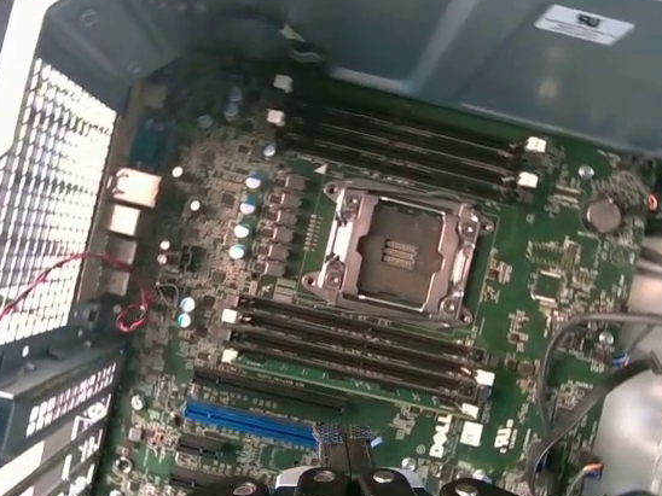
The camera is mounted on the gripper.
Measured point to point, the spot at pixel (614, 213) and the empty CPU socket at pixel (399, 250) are 13.0 cm apart.
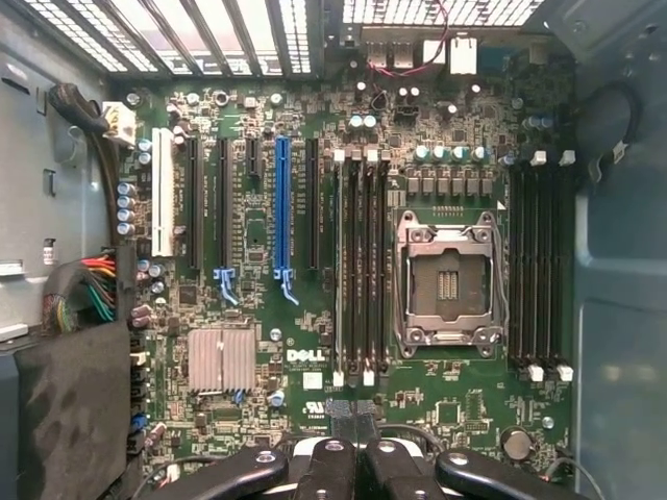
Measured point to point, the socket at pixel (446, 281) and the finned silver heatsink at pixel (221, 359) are 16.5 cm apart.
